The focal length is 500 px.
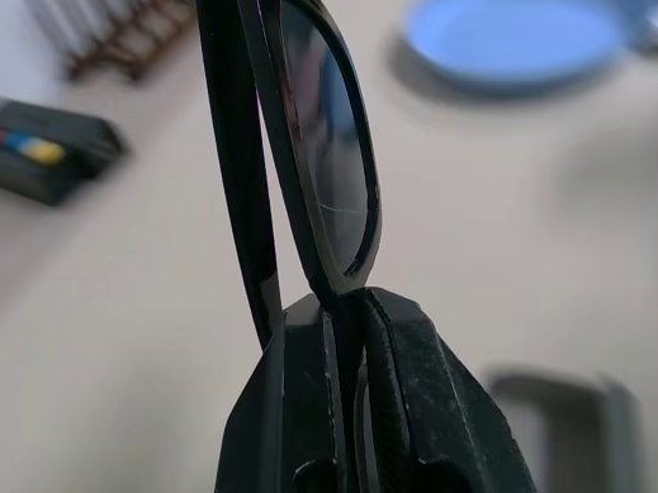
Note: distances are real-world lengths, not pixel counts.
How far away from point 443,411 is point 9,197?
489 mm

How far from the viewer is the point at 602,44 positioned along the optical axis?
388 mm

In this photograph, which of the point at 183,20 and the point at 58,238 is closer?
the point at 58,238

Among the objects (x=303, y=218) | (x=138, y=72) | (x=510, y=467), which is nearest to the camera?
(x=510, y=467)

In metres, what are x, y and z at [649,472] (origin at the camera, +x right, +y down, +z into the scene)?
(0.127, 0.090, 0.200)

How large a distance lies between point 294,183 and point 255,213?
0.60 inches

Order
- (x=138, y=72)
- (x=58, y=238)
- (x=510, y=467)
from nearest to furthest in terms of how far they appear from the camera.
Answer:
(x=510, y=467) < (x=58, y=238) < (x=138, y=72)

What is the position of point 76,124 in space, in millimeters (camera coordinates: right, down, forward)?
(-216, -104, 416)

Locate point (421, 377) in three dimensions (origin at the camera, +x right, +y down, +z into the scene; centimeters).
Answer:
(1.2, 1.8, 6.8)

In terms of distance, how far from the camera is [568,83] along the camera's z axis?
1.242ft

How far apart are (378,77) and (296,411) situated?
15.92 inches

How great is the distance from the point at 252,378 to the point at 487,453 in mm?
33

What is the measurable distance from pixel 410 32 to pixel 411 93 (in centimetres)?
6.1

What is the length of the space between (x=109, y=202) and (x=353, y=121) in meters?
0.33

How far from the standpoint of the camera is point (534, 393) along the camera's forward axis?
8.94 inches

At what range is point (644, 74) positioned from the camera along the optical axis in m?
0.37

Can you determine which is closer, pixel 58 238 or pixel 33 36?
pixel 58 238

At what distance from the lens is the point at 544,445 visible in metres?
0.21

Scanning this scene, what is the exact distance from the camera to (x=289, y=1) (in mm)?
93

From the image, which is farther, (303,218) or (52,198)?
(52,198)

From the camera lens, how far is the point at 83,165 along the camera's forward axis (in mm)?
413

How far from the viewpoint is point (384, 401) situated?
0.222ft

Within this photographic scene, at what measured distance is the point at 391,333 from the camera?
7.6cm
